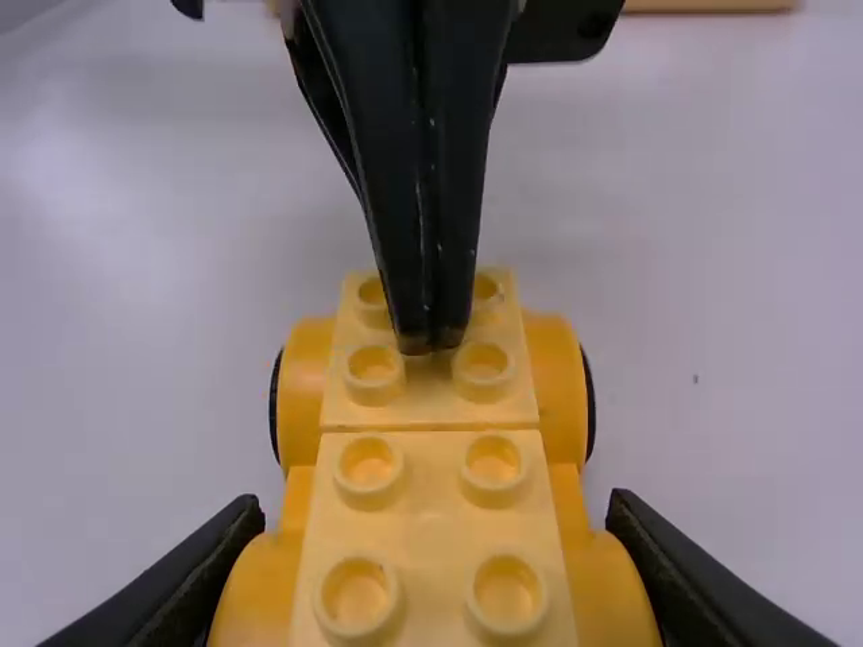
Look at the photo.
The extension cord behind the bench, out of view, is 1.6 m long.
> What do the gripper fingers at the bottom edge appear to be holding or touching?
A studded toy building piece
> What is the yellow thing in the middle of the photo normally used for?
Building and playing
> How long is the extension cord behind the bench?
The extension cord is 1.6 m long.
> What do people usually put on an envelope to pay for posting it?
A postage stamp
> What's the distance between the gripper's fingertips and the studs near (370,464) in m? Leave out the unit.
0.027
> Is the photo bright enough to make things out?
Yes, the scene is well lit, though the picture looks a little soft.
